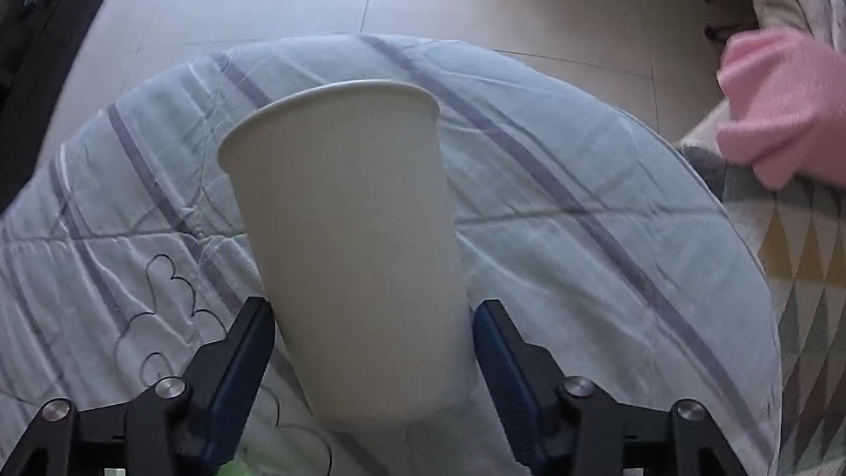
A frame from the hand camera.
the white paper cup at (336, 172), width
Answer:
Close to 56 millimeters.
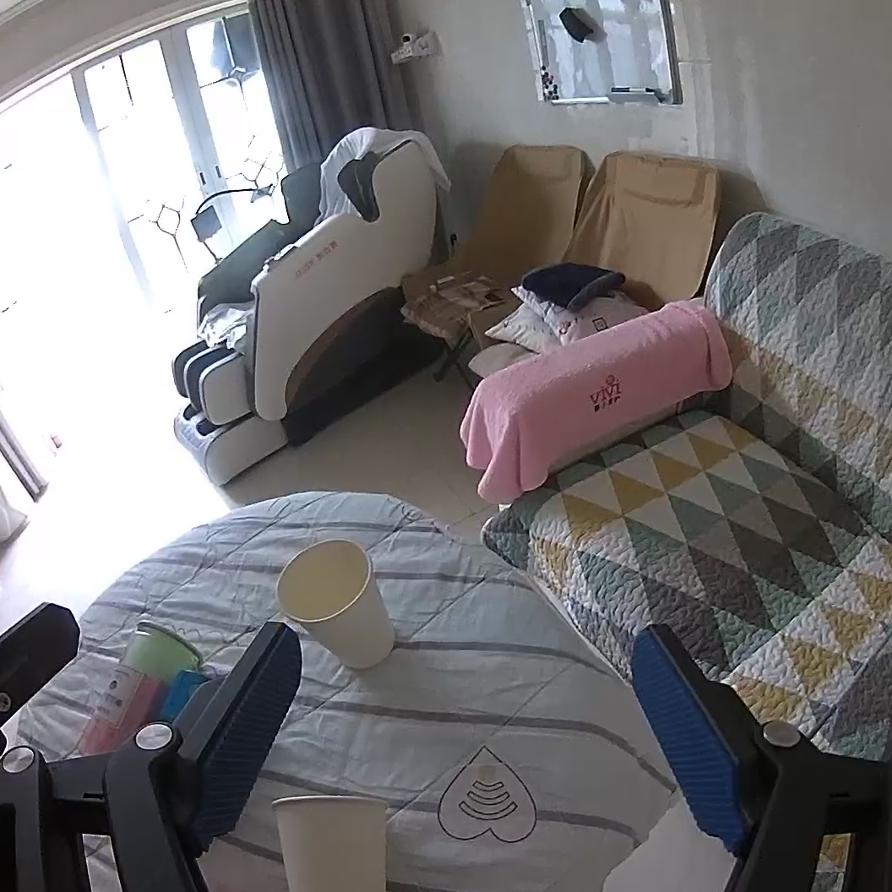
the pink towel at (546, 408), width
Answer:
Close to 195 millimeters.
